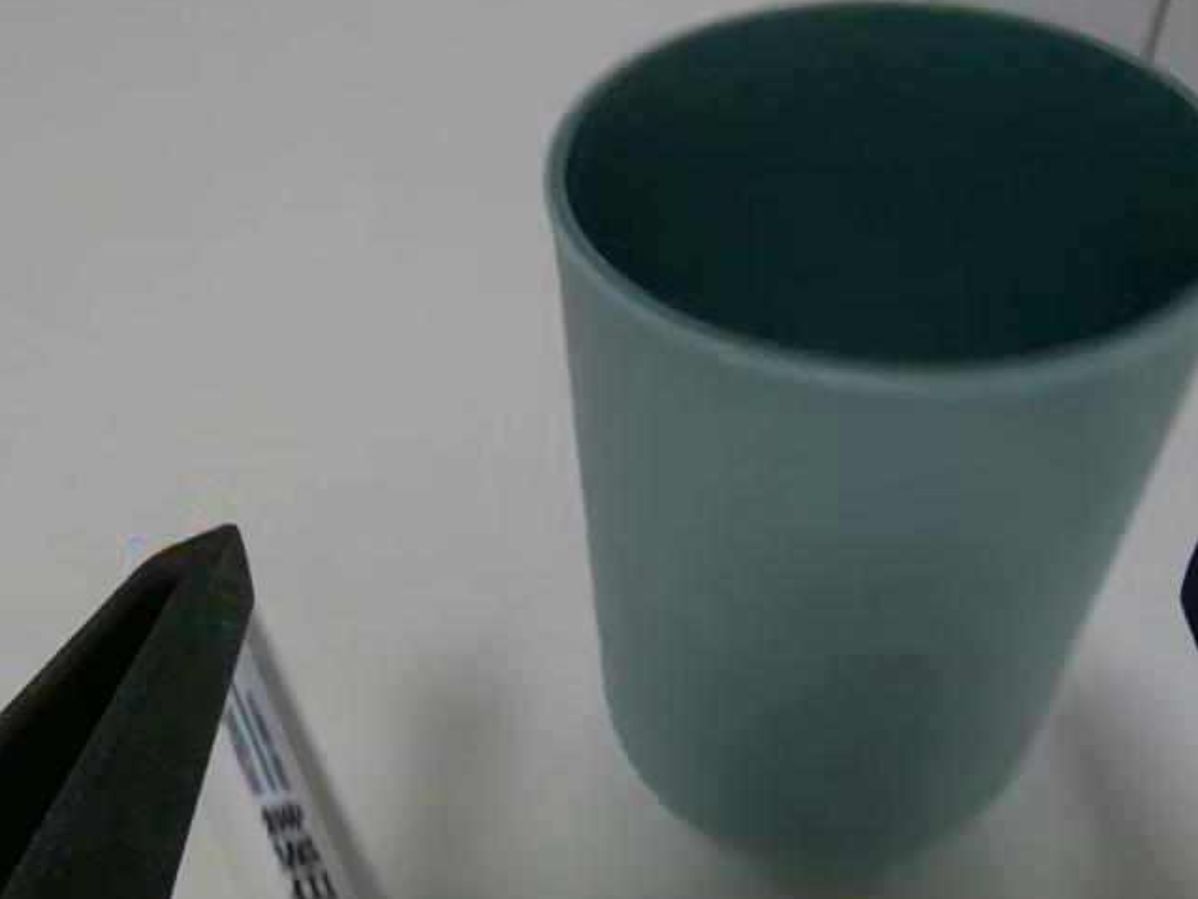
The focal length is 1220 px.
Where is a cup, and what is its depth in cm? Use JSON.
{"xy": [892, 403], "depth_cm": 11.8}
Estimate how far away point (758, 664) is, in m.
0.158
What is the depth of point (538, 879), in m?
0.198
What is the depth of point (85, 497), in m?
0.257
